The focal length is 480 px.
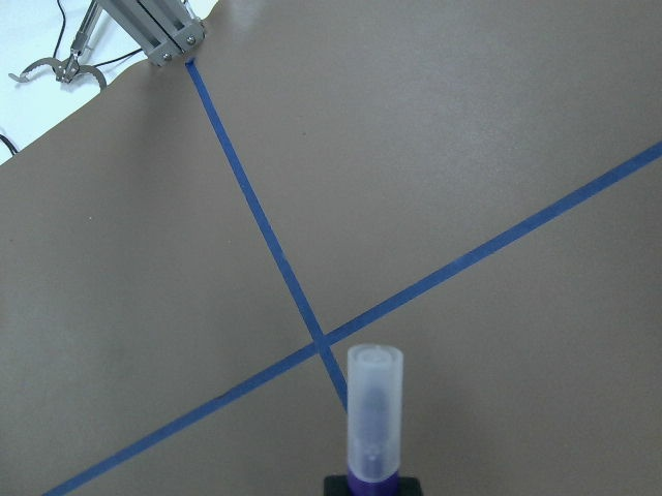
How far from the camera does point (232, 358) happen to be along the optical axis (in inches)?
15.92

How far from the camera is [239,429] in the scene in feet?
1.255

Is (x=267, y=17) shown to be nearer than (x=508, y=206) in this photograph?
No

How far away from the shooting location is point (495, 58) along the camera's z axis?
16.24 inches

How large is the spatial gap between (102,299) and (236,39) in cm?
30.8

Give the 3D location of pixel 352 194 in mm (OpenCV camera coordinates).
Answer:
(18, -45, 417)

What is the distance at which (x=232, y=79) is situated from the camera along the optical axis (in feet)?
1.658

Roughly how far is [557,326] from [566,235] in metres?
0.068

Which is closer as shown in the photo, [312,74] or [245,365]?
[245,365]

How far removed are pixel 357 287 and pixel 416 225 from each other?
0.070 metres

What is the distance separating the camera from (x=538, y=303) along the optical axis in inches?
13.42

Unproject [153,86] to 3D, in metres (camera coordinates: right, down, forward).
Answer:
(-0.201, -0.182, 0.541)

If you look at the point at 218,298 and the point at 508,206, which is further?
the point at 218,298

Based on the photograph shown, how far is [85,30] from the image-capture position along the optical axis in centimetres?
75.7

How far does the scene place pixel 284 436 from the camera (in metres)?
0.369

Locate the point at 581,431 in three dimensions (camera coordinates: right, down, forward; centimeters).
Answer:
(16.2, 12.0, 30.8)

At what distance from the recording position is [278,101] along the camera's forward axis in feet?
1.562

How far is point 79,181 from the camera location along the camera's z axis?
20.95 inches

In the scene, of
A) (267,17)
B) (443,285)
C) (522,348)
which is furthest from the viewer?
(267,17)

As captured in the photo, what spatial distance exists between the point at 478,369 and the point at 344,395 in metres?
0.101

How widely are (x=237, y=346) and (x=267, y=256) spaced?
82 millimetres

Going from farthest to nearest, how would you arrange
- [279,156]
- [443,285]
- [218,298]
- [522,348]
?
1. [279,156]
2. [218,298]
3. [443,285]
4. [522,348]

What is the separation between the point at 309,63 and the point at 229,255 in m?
0.209
